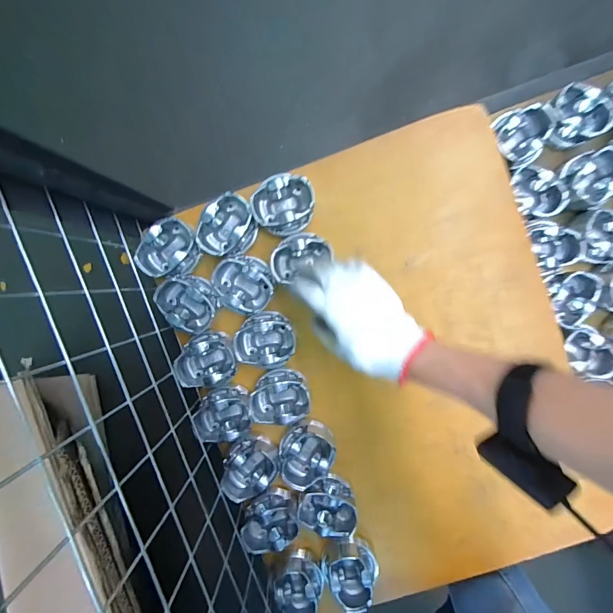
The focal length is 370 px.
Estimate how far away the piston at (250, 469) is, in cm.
53.5
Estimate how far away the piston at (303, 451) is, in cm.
54.0
